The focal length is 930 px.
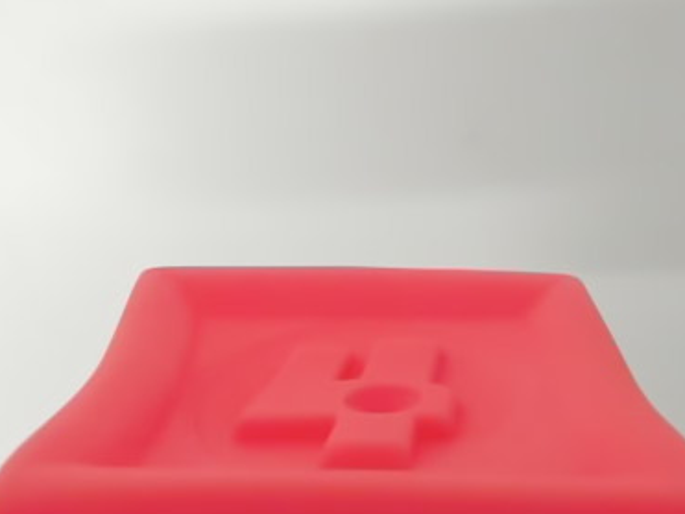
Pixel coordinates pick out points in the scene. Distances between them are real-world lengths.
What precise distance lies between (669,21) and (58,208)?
0.505ft

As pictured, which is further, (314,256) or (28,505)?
(314,256)

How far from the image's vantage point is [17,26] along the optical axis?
22.5 cm

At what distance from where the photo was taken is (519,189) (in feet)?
0.755

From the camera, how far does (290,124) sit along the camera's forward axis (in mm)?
228

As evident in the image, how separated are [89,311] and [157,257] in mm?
23

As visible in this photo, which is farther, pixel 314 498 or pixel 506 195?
pixel 506 195

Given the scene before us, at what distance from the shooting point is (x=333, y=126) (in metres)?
0.228

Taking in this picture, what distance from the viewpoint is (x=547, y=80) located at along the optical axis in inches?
8.78

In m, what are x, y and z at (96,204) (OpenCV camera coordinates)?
(-0.061, -0.013, 0.235)

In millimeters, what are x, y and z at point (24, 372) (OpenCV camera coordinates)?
(-82, 30, 247)

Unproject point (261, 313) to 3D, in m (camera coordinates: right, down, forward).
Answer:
(-0.009, 0.006, 0.101)

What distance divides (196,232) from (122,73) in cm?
4.2

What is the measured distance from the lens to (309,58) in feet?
0.735

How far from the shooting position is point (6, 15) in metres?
0.224

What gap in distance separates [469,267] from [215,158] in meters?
0.069

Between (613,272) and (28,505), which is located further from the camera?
(613,272)

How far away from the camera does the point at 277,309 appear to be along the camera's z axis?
101 mm

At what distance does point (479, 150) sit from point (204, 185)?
0.068 meters

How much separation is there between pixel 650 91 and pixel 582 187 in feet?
0.090

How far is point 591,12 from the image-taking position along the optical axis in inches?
8.62
